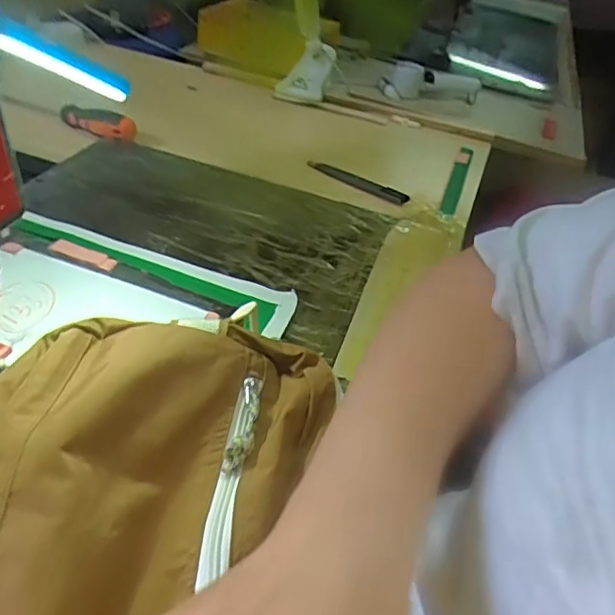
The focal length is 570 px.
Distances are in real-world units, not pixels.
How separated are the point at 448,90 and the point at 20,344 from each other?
3.728ft

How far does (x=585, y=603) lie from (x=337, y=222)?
0.50m

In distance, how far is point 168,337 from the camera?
353mm

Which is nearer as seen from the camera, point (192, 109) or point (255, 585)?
point (255, 585)

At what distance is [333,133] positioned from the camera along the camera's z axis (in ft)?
3.63

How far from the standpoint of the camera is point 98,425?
299 mm

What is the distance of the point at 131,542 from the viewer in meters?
0.28

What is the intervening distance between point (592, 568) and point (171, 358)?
0.24 meters

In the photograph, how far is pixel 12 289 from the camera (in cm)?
49.2

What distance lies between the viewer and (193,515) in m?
0.31

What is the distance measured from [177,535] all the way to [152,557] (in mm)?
18

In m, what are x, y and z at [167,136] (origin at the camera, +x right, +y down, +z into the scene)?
(-0.241, -0.296, 0.991)

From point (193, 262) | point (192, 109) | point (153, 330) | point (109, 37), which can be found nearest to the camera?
point (153, 330)

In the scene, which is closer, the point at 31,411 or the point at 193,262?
the point at 31,411

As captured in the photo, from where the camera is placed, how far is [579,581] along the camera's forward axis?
0.18m

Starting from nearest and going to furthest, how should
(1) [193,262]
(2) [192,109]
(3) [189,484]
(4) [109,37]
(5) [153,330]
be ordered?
(3) [189,484], (5) [153,330], (1) [193,262], (2) [192,109], (4) [109,37]

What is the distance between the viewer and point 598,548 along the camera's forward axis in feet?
0.59

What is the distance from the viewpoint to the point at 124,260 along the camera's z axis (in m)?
0.54

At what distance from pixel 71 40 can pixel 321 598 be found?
48.87 inches

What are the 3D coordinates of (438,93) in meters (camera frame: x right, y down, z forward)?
(0.314, -0.511, 1.374)

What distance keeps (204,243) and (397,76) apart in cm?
140.5

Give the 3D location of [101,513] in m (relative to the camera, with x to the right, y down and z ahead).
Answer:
(-0.101, 0.101, 0.281)

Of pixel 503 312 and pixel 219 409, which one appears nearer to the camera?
pixel 503 312
